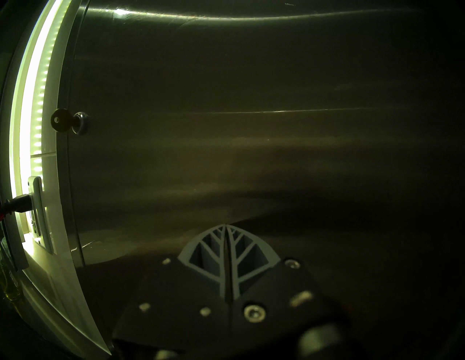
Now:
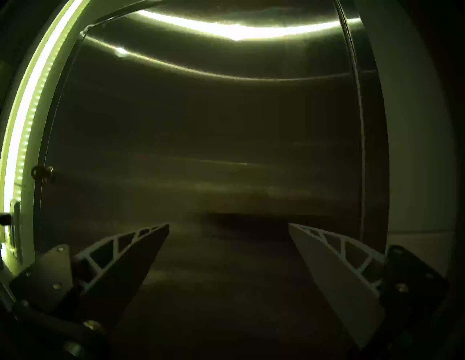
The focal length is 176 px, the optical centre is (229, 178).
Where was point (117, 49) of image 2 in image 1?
out of view
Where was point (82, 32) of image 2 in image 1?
out of view
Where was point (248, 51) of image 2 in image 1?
out of view
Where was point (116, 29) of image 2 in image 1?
out of view
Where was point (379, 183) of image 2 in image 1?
out of view
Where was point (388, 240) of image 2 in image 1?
out of view
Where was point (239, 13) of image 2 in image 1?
out of view
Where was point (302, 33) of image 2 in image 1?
out of view
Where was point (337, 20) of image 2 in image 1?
out of view
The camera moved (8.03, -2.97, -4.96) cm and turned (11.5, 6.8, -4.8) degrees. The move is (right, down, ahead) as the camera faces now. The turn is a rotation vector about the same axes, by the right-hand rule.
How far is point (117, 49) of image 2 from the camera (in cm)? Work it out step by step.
Match in image 1: out of view, so can't triangulate
Depth by eye ~ 19.8 cm
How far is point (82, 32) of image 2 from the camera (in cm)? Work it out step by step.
Match in image 1: out of view, so can't triangulate
Depth by eye ~ 22.8 cm
